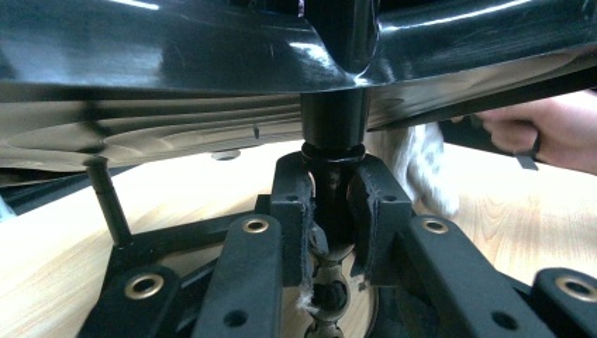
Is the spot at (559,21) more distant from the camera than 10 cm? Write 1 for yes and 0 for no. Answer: 0
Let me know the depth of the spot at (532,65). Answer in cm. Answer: 8 cm
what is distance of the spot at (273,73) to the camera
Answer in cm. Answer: 6 cm
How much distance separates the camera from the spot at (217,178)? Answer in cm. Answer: 45 cm
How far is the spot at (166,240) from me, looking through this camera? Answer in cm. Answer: 31 cm
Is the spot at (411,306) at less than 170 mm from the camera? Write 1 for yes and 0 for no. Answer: 1
